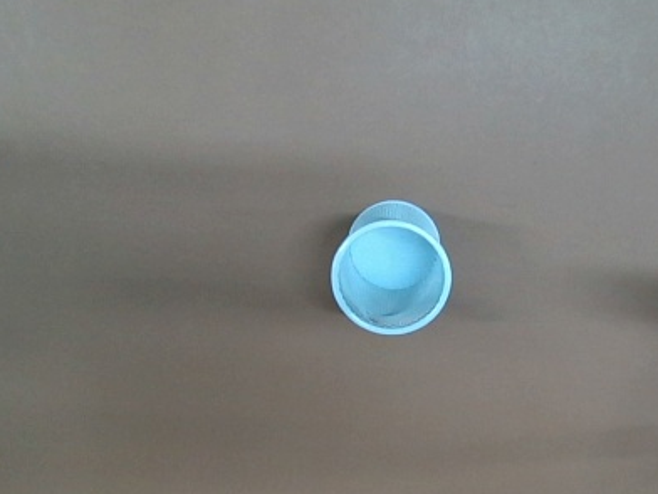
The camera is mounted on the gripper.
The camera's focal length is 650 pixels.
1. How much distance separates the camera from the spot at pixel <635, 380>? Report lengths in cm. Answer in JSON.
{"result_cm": 58.2}
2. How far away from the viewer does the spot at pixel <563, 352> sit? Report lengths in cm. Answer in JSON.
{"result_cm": 58.4}
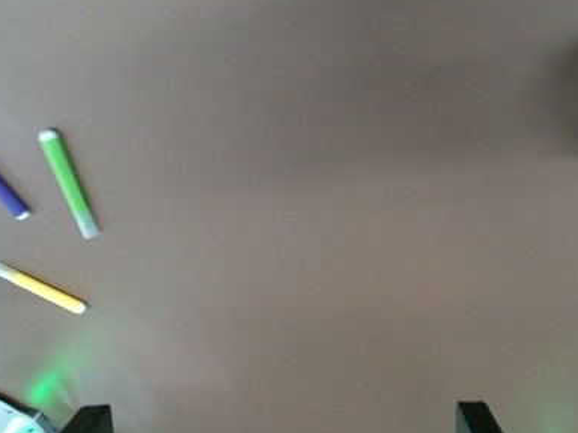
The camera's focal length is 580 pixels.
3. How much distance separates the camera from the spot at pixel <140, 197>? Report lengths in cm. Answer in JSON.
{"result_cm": 58.1}
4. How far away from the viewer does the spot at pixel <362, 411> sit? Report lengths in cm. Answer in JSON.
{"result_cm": 69.3}
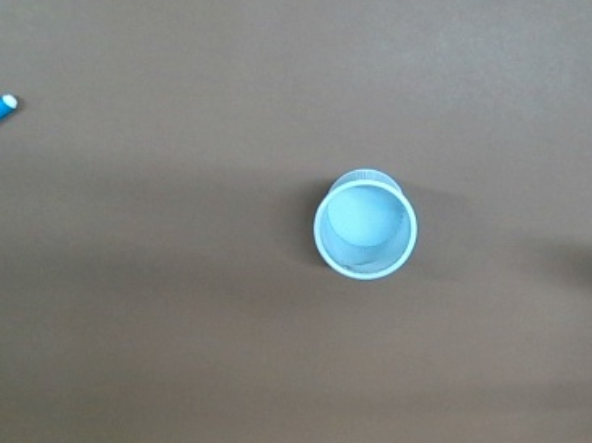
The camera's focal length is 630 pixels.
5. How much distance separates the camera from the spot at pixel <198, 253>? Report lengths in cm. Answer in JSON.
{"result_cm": 66.7}
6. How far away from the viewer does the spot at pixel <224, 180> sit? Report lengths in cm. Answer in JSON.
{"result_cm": 65.0}
